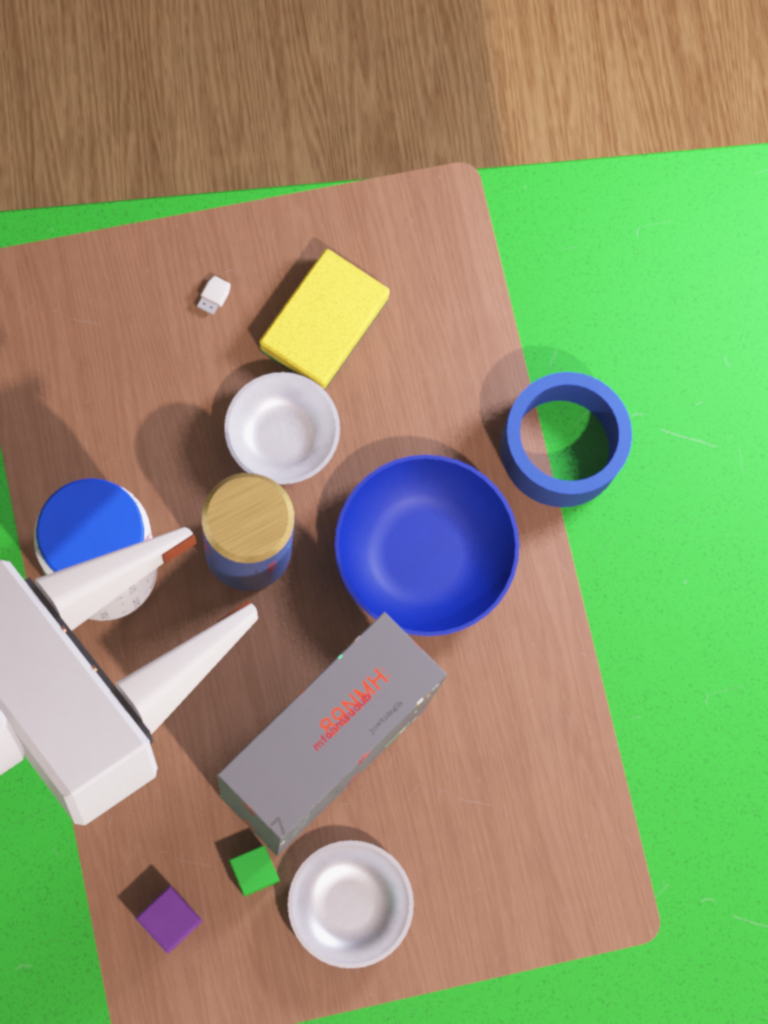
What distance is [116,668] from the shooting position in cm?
163.6

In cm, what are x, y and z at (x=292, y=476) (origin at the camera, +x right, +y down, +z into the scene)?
(-7.0, -2.7, 165.8)

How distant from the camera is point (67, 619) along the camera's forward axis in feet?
4.349

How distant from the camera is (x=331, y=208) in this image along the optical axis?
5.656 ft

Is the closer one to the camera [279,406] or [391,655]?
[391,655]

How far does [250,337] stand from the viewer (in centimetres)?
169.7

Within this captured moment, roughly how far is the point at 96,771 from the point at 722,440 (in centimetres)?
66.2

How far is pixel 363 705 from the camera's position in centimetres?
144.4

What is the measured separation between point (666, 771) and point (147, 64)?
1.415 meters

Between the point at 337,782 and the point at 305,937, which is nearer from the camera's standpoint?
the point at 337,782

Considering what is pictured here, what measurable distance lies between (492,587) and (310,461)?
17.1 centimetres

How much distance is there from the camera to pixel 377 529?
1.666m

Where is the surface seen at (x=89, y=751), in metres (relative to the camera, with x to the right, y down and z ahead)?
(-0.170, 0.139, 1.253)

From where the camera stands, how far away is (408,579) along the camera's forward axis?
1660mm

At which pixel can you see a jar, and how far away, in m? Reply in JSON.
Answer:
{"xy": [92, 533], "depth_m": 1.511}

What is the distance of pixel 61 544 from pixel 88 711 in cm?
26.4

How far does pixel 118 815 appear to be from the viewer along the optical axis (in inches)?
63.52

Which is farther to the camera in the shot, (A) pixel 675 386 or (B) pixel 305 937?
(A) pixel 675 386
